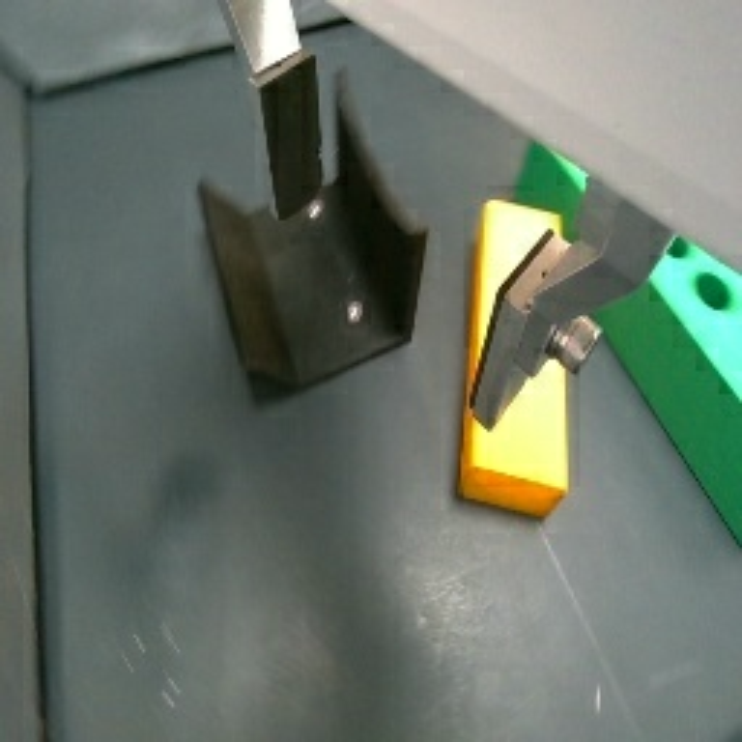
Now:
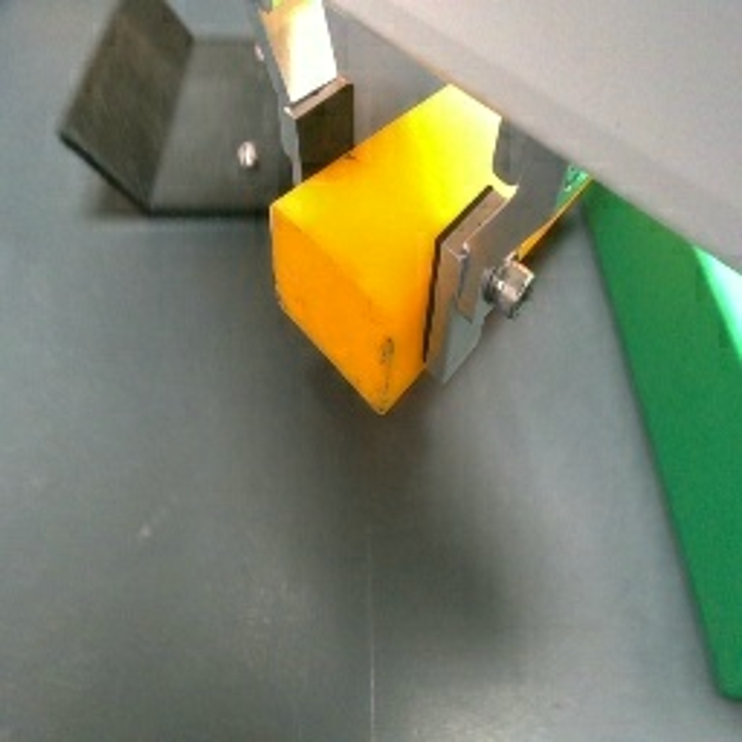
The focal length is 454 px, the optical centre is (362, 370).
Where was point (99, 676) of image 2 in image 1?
[445, 713]
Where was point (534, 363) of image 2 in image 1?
[589, 381]
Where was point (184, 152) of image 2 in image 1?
[299, 327]
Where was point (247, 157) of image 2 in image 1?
[356, 315]
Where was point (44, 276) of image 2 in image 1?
[247, 477]
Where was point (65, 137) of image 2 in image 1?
[250, 370]
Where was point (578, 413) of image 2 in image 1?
[624, 402]
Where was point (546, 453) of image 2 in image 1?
[617, 437]
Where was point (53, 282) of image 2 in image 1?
[256, 478]
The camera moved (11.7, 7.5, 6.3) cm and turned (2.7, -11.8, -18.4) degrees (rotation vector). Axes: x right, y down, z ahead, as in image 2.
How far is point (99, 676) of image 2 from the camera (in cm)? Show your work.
In image 1: (445, 713)
Lens distortion: small, but non-square pixels can throw off triangulation
Depth ≈ 13.4 cm
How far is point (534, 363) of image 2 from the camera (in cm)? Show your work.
In image 1: (589, 381)
Lens distortion: small
With the camera's turn undone = (589, 381) rotated by (-2.7, 11.8, 18.4) degrees = (700, 503)
Shift in x = 700 − 534 = 166 px
Pixels from centre = 700 − 362 = 338 px
Depth = (focal length × move right − pixels from centre × move ahead) / shift = (454 × 11.7 − 338 × 6.3) / 166 = (5311.8 − 2129.4) / 166 = 3182.4 / 166 = 19.2 cm
